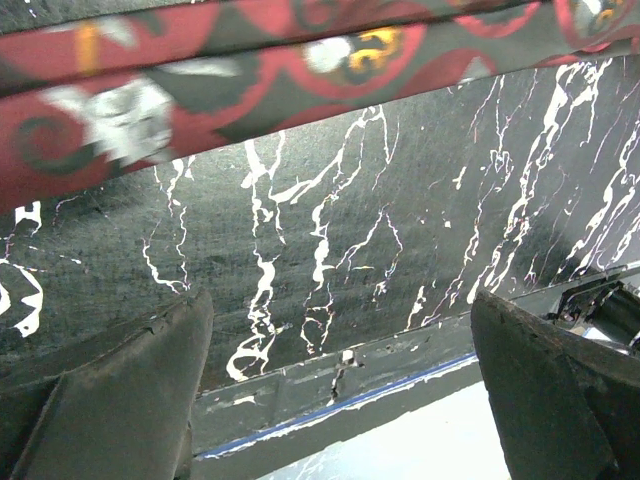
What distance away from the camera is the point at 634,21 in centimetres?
25.7

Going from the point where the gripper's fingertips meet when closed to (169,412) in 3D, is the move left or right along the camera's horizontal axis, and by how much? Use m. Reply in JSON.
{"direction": "left", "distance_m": 0.046}

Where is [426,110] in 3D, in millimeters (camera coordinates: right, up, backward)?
(57, 69, -226)

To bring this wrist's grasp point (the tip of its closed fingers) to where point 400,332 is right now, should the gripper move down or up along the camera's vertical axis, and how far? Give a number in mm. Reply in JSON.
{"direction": "down", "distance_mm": 53}

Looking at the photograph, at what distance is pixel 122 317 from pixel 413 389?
0.284 metres

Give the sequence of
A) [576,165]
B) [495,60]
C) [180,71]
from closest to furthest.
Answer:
[180,71] < [495,60] < [576,165]

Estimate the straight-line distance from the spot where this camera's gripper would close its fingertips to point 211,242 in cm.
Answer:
8.3

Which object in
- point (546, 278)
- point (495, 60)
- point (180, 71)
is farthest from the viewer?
point (546, 278)

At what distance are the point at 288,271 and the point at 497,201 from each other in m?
0.164

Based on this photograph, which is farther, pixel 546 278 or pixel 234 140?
pixel 546 278

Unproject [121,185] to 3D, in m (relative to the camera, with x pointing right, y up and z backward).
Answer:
(-0.077, 0.021, -0.173)

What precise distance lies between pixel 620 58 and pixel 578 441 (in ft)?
1.011

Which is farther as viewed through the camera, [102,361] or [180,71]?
[180,71]

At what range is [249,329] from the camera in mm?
250

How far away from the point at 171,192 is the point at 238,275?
60 millimetres

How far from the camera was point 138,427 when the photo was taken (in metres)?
0.099

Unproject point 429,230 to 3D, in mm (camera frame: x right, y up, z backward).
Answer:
(73, 6, -283)

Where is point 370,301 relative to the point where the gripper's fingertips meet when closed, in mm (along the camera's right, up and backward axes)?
(27, -23, -143)

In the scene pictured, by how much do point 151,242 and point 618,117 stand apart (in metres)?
0.348

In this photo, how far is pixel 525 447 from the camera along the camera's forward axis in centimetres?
10.0

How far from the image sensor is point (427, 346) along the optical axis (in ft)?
1.225

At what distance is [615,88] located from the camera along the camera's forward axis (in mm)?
300

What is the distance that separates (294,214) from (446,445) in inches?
16.00

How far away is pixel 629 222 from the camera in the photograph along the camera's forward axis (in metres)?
0.448

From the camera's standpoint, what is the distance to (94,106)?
0.140 meters

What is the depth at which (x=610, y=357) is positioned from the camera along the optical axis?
8.1cm
